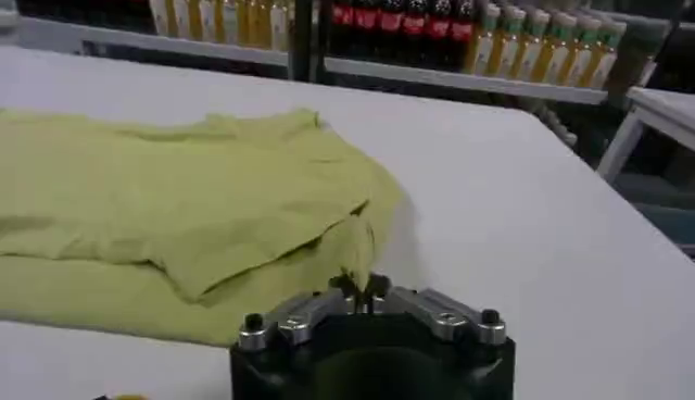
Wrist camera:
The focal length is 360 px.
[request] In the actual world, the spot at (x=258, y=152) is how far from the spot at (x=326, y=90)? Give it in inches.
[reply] approx. 11 in
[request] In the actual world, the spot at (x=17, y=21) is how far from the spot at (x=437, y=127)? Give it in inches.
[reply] approx. 42 in
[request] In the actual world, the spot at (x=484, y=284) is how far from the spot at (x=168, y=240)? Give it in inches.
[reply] approx. 10 in
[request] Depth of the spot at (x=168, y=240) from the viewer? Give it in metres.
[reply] approx. 0.27 m
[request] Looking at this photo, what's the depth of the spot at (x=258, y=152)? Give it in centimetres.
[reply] approx. 42 cm
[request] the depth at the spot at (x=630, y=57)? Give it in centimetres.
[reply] approx. 105 cm
